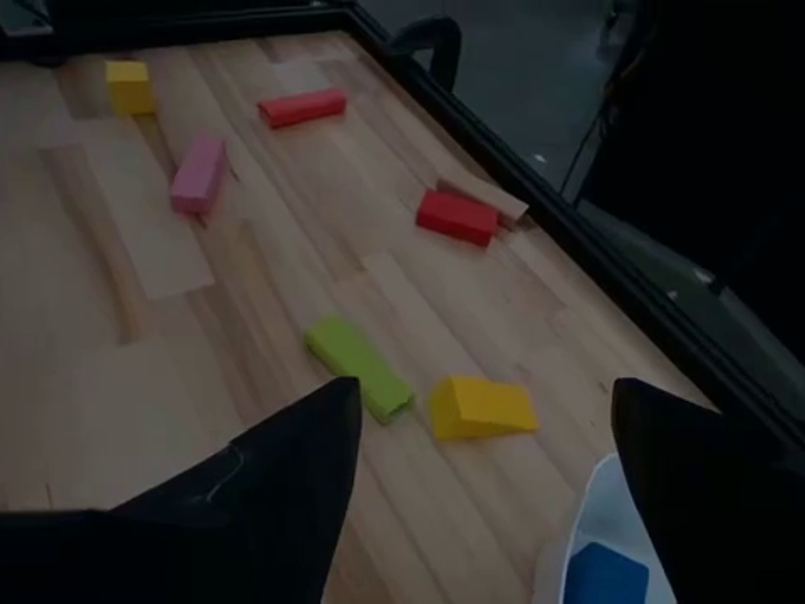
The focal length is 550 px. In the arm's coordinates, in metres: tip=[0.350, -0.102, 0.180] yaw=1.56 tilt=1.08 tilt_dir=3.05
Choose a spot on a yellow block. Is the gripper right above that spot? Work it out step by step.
Yellow block: at (480, 408)
Spot straight below the gripper: below the picture
Gap right in the picture ≈ 0.040 m
Gap up in the picture ≈ 0.101 m
Picture right, in the arm's axes = (cos(yaw), sin(yaw)) = (cos(1.56), sin(1.56)) = (0.011, 1.000)
Picture up, in the arm's axes = (-sin(yaw), cos(yaw)) = (-1.000, 0.011)
Move = gap right × picture right + gap up × picture up = 0.040 × (0.011, 1.000) + 0.101 × (-1.000, 0.011) = (-0.101, 0.041) m
New position = tip + move = (0.350, -0.102) + (-0.101, 0.041) = (0.249, -0.061) m
Distance to move = √((-0.101)² + 0.041²) = 0.109 m
Lined up (within 0.02 m)? 0.109 ≥ 0.02, so no
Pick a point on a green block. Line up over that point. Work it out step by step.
Green block: at (336, 341)
Spot straight below the gripper: below the picture
Gap right in the picture ≈ -0.047 m
Gap up in the picture ≈ 0.141 m
Picture right, in the arm's axes = (cos(yaw), sin(yaw)) = (cos(1.56), sin(1.56)) = (0.011, 1.000)
Picture up, in the arm's axes = (-sin(yaw), cos(yaw)) = (-1.000, 0.011)
Move = gap right × picture right + gap up × picture up = -0.047 × (0.011, 1.000) + 0.141 × (-1.000, 0.011) = (-0.142, -0.045) m
New position = tip + move = (0.350, -0.102) + (-0.142, -0.045) = (0.208, -0.147) m
Distance to move = √((-0.142)² + (-0.045)²) = 0.149 m
Lined up before the move (within 0.02 m)? 0.149 ≥ 0.02, so no
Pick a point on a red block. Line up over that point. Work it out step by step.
Red block: at (451, 215)
Spot straight below the gripper: below the picture
Gap right in the picture ≈ 0.025 m
Gap up in the picture ≈ 0.269 m
Picture right, in the arm's axes = (cos(yaw), sin(yaw)) = (cos(1.56), sin(1.56)) = (0.011, 1.000)
Picture up, in the arm's axes = (-sin(yaw), cos(yaw)) = (-1.000, 0.011)
Move = gap right × picture right + gap up × picture up = 0.025 × (0.011, 1.000) + 0.269 × (-1.000, 0.011) = (-0.269, 0.028) m
New position = tip + move = (0.350, -0.102) + (-0.269, 0.028) = (0.081, -0.074) m
Distance to move = √((-0.269)² + 0.028²) = 0.270 m
Lined up before the move (within 0.02 m)? 0.270 ≥ 0.02, so no
